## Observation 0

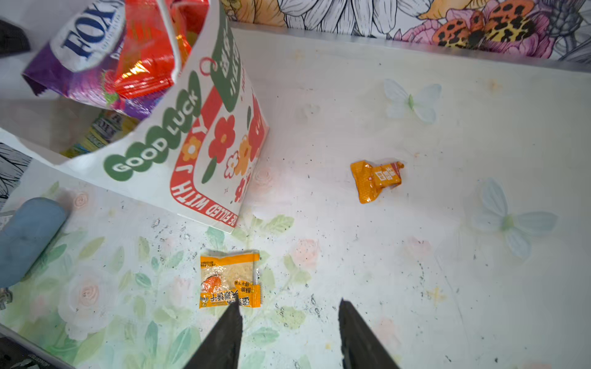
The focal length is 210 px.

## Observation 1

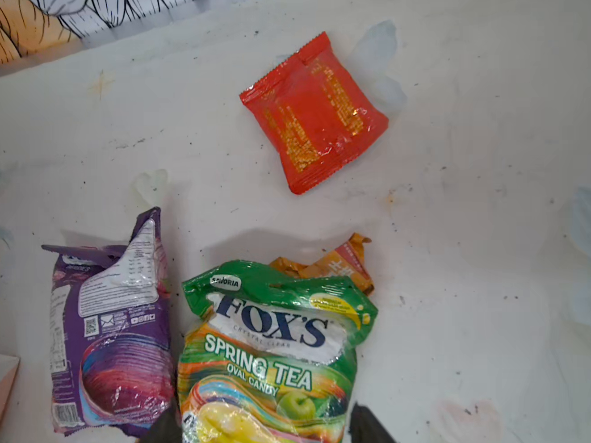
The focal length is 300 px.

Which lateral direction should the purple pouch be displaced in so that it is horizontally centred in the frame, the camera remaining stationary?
right

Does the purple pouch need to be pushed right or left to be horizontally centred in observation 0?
right

